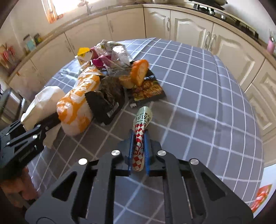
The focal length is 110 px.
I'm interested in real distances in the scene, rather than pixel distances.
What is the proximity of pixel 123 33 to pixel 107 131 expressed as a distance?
1.190m

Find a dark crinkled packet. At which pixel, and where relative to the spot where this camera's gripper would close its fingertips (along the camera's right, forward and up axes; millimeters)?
(107, 100), offset (-39, -4, 44)

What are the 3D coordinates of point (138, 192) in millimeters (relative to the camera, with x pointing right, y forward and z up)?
(0, 92, -98)

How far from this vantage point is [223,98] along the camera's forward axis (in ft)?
0.468

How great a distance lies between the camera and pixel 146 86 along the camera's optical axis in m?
0.162

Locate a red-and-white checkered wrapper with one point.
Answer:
[140,136]

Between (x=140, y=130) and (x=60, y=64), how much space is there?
1.161 m

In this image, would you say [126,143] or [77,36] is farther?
[77,36]

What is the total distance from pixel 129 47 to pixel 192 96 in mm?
208

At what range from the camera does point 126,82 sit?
15.4cm

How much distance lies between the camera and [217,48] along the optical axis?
0.515 meters

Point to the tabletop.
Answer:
(198,96)

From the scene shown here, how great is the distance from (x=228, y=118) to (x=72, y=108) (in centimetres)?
21.5

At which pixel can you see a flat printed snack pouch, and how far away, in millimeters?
(146, 89), 161 millimeters

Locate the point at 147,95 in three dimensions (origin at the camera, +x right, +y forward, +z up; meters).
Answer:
(0.013, 0.158, 0.017)

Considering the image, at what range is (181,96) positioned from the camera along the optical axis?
0.511ft

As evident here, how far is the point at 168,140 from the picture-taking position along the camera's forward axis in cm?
12.3

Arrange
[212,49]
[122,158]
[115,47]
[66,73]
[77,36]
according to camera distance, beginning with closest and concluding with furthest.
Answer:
[122,158]
[115,47]
[66,73]
[212,49]
[77,36]

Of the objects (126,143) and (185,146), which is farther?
(185,146)

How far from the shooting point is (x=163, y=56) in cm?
21.9

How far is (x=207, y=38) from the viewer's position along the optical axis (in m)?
0.535
